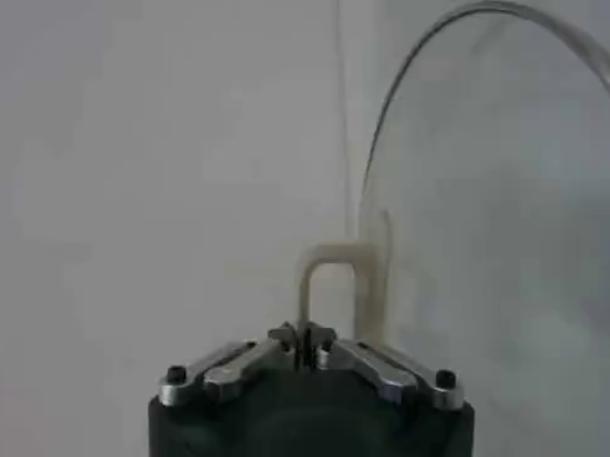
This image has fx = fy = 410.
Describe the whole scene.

A dark gripper with silvery jointed fingers reaches up from the bottom of the view, its tips meeting a beige bent piece. A thin curved line arcs across the upper right, and the rest of the blurry background is plain pale grey.

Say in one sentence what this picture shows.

A robot gripper with metal fingers is at a beige, hook-shaped piece in front of a pale background.

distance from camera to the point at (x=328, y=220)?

594 millimetres.

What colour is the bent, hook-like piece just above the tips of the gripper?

Beige or cream

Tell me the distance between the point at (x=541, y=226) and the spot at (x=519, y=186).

28 millimetres.

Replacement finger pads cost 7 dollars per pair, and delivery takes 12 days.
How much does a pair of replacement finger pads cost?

7 dollars

